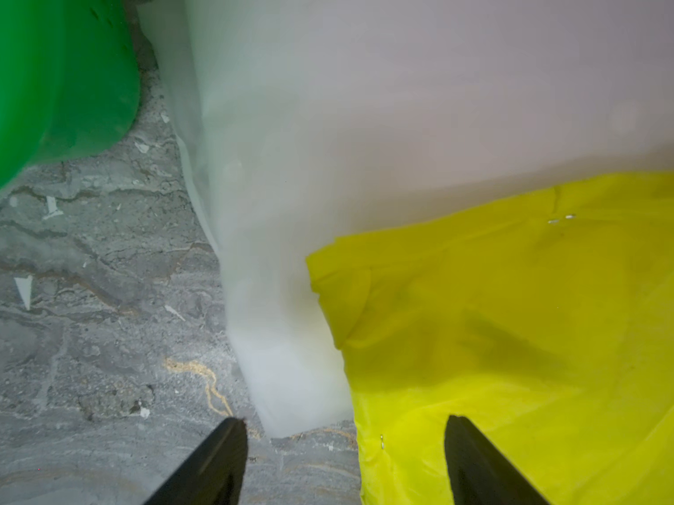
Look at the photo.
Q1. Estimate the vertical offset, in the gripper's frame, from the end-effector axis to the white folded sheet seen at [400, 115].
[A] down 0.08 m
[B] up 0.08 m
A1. [B]

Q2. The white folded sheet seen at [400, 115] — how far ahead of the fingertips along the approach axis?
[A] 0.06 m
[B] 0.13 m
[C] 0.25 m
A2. [A]

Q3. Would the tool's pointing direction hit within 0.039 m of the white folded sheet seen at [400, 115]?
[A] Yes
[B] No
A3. [B]

